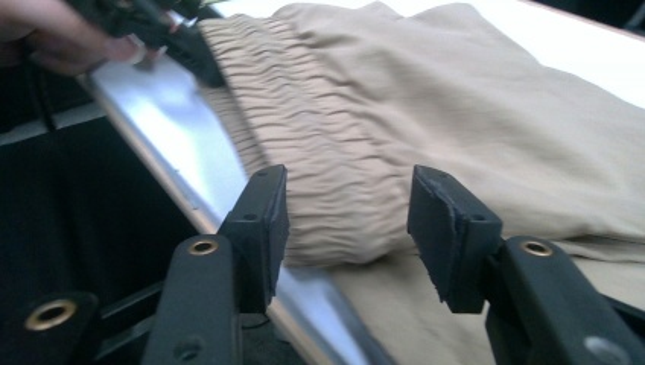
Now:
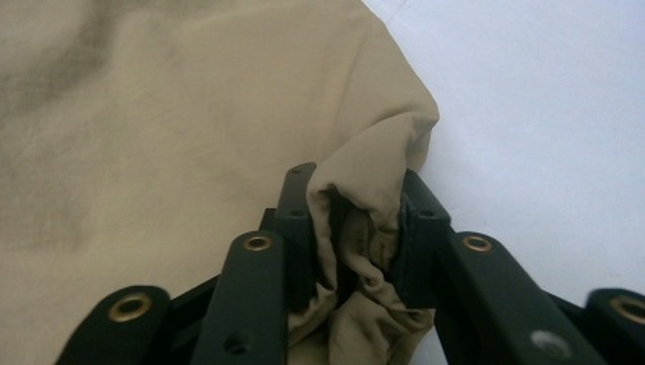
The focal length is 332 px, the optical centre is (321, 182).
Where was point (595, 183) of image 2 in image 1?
out of view
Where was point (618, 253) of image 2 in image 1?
out of view
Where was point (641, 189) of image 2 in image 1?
out of view
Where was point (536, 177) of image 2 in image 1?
out of view
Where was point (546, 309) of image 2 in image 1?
on the gripper
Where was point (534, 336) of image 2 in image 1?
on the gripper
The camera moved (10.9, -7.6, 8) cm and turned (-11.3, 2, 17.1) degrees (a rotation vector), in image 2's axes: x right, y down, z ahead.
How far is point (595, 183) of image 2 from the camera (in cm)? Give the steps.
Same point in image 1: out of view, so can't triangulate
Depth by eye ≈ 11.6 cm
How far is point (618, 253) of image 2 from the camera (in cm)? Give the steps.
Same point in image 1: out of view, so can't triangulate
Depth by eye ≈ 10.3 cm
